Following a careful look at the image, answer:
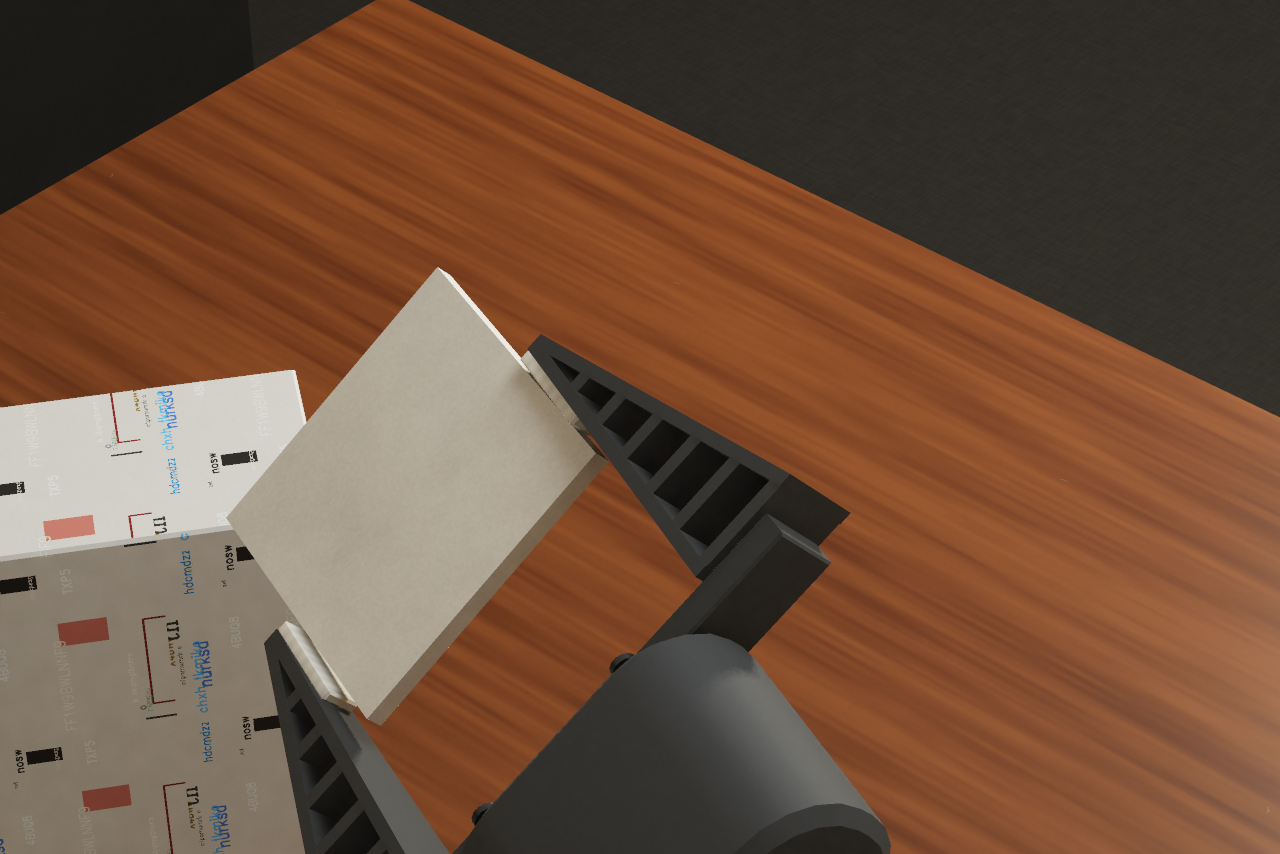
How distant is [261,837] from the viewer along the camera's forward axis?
79.9 centimetres

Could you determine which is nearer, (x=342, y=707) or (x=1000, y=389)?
(x=342, y=707)

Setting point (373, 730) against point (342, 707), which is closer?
point (342, 707)

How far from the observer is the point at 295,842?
0.802 meters

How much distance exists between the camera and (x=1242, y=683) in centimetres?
100.5

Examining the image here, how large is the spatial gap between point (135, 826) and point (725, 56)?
2054 millimetres

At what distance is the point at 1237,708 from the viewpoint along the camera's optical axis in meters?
0.997

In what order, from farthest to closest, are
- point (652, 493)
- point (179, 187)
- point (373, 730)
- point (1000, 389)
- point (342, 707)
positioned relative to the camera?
point (179, 187) > point (1000, 389) > point (373, 730) > point (342, 707) > point (652, 493)

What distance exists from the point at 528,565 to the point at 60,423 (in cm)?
29.9

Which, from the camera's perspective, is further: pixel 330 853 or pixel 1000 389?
pixel 1000 389

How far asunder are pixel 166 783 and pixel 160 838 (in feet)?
0.057

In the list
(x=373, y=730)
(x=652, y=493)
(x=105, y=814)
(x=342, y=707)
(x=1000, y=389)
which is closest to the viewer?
(x=652, y=493)

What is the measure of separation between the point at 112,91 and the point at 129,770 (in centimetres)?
164.3

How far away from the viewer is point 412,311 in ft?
2.075

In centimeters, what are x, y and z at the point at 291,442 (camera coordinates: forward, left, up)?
(63.9, 6.5, -0.3)

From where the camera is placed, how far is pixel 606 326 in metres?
1.142

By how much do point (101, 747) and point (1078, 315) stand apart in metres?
1.811

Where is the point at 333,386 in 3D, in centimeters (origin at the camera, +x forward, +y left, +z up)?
(111.7, 10.0, 1.3)

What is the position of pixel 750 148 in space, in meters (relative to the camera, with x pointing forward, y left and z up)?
(2.691, -0.087, 0.219)

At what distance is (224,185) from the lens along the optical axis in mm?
1207

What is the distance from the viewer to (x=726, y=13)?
2.847m

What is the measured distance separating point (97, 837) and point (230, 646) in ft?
0.208

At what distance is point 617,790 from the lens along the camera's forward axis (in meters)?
0.538
